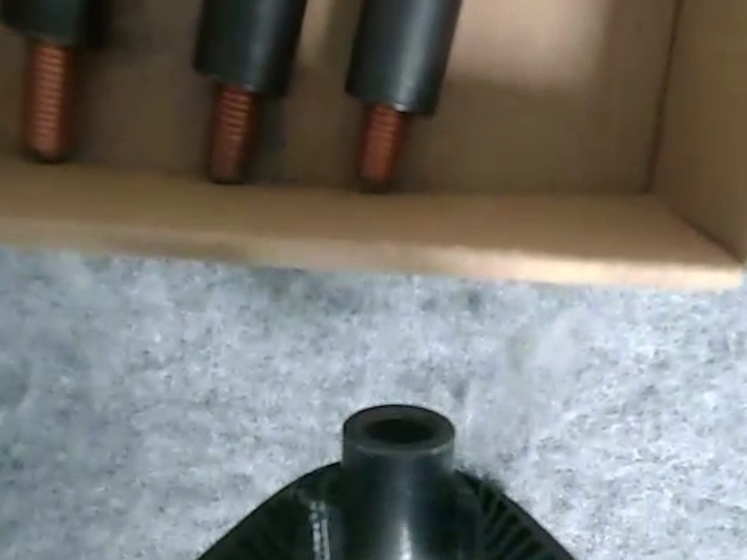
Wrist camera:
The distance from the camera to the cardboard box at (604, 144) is 142 millimetres.
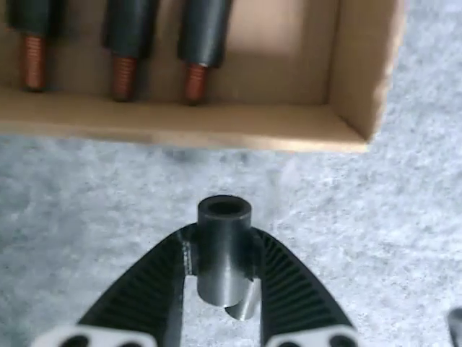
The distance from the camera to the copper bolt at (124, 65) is 129 millimetres.
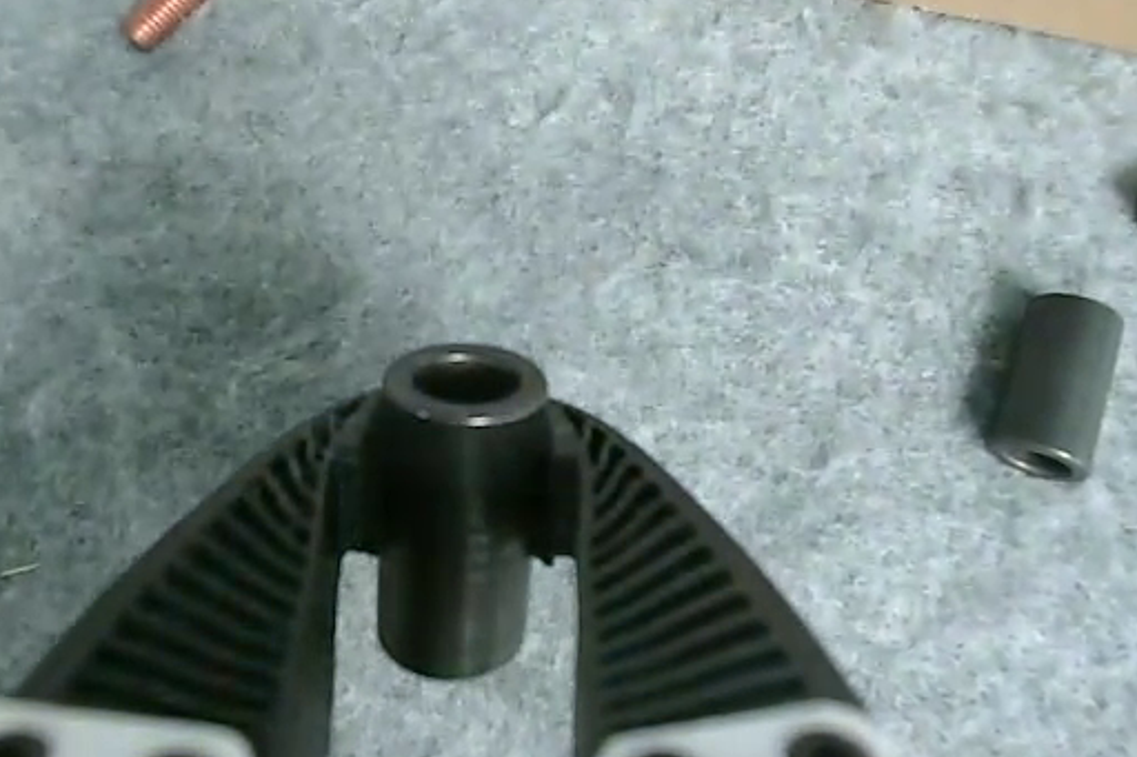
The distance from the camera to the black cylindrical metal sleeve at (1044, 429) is 188 millimetres.
